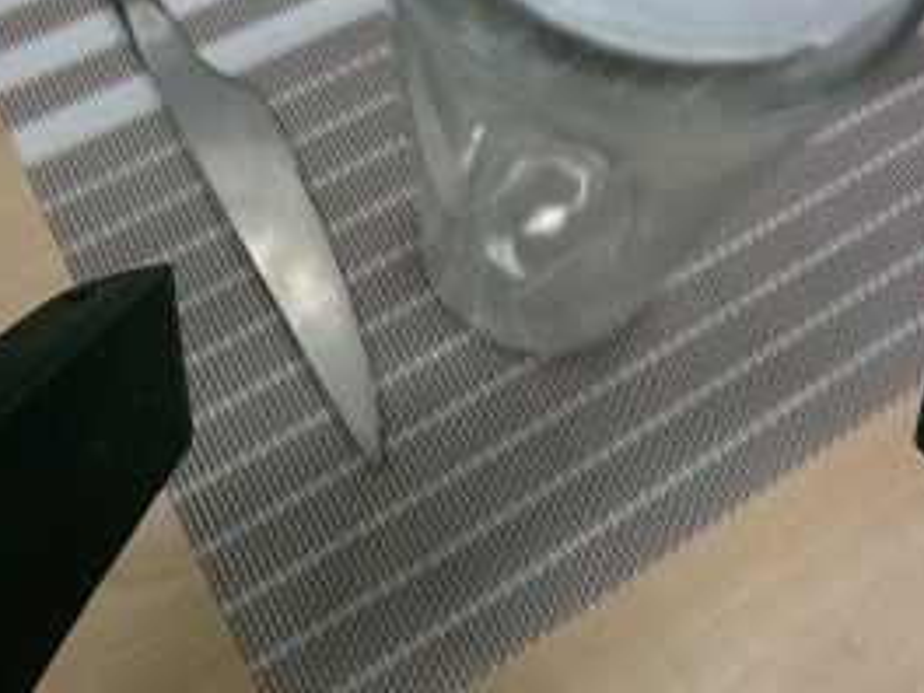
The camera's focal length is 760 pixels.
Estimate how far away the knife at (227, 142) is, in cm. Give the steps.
Real span ≈ 2.1 cm
Opposite edges: (197, 160), (273, 117)
Span in the image = √((273 - 197)² + (160 - 117)²) = 87 px
Depth = focal length × real span / span in the image = 760 × 2.1 / 87 = 18.3 cm
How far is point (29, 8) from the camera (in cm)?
19.8
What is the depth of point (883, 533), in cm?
16.7
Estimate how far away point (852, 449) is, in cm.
17.2
